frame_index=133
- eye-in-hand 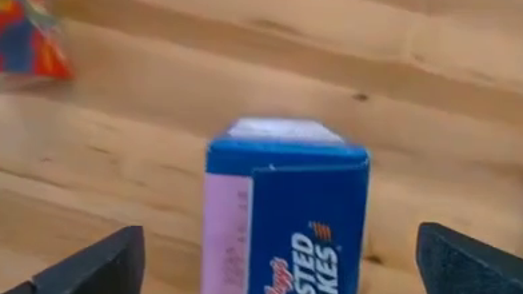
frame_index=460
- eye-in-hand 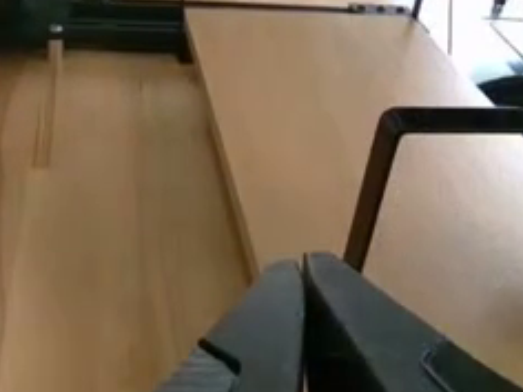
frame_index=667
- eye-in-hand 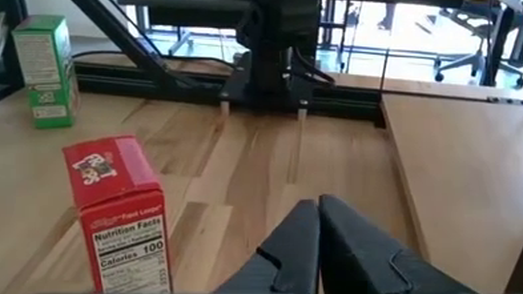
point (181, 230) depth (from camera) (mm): 381
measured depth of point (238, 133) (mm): 544
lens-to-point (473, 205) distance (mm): 355
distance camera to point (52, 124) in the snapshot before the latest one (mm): 485
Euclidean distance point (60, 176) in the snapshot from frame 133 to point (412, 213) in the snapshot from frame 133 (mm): 194
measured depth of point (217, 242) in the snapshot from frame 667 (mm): 369
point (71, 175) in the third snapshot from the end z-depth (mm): 235
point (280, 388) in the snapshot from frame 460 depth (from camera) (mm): 65
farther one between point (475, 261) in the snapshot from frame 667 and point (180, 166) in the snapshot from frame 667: point (180, 166) in the snapshot from frame 667
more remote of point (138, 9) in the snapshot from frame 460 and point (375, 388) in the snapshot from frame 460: point (138, 9) in the snapshot from frame 460
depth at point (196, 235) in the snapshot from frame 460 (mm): 412
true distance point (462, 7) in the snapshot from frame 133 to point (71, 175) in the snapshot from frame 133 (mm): 223
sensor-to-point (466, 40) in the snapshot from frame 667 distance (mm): 3336
